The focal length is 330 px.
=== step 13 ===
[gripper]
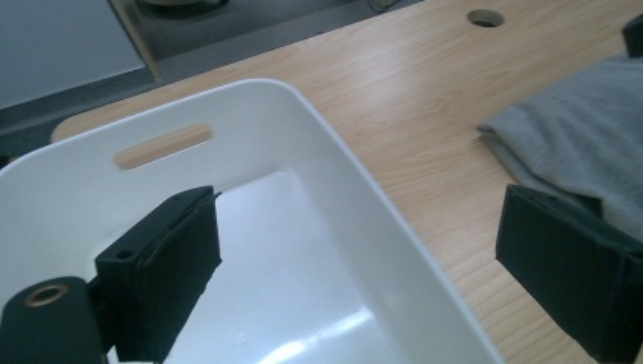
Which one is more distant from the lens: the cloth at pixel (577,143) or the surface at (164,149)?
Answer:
surface at (164,149)
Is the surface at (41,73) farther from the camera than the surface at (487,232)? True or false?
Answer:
true
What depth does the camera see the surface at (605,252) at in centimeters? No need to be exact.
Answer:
6
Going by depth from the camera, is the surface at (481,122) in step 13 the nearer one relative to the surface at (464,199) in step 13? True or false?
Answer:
false
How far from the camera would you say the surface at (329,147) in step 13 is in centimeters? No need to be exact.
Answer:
21
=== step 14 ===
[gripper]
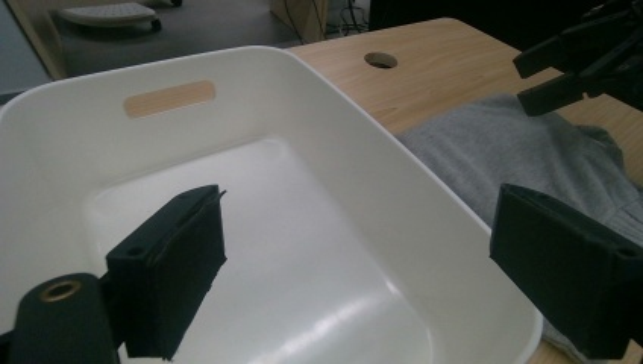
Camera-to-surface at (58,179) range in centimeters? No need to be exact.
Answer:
23
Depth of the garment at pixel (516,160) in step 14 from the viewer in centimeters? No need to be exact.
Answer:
32
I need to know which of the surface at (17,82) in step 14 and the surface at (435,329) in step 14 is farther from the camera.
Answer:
surface at (17,82) in step 14
